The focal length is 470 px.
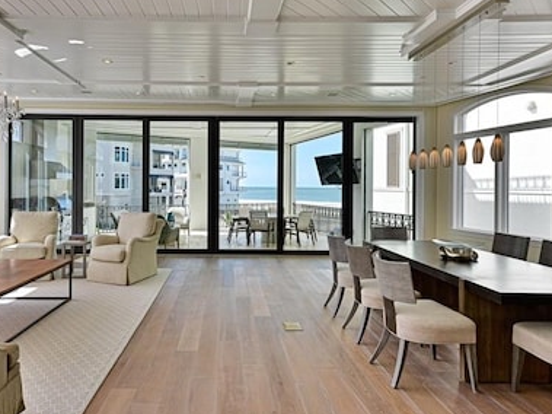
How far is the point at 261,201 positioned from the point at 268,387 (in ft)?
21.9

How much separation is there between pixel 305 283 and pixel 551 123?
4.20 meters

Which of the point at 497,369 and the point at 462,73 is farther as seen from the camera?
the point at 462,73

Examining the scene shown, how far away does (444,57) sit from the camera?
606cm

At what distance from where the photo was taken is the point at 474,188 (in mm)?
8901

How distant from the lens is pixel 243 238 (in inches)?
379

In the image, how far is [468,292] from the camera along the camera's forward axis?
3.49 meters

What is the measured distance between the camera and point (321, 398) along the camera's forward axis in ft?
9.79

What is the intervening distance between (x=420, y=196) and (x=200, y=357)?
6.99 meters

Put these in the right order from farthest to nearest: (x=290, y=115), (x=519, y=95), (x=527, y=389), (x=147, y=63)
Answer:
(x=290, y=115)
(x=519, y=95)
(x=147, y=63)
(x=527, y=389)

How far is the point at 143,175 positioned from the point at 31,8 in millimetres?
5299

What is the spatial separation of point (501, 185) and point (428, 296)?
167 inches

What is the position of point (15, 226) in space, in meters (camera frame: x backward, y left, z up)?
(-7.00, 4.08, -0.31)

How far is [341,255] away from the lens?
490 cm

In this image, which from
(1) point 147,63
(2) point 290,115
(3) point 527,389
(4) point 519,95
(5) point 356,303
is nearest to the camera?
(3) point 527,389

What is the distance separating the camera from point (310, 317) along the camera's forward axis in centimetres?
495

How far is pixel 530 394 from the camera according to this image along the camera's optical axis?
326cm

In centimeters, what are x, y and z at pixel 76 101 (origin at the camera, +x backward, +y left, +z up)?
(-868, 379, 200)

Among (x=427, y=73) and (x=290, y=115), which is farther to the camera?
(x=290, y=115)

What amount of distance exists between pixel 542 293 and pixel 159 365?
2571 millimetres

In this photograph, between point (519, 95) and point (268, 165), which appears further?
point (268, 165)

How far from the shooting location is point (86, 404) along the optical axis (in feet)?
8.88

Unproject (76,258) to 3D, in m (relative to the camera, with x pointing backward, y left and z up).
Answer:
(-7.93, 3.50, -0.91)
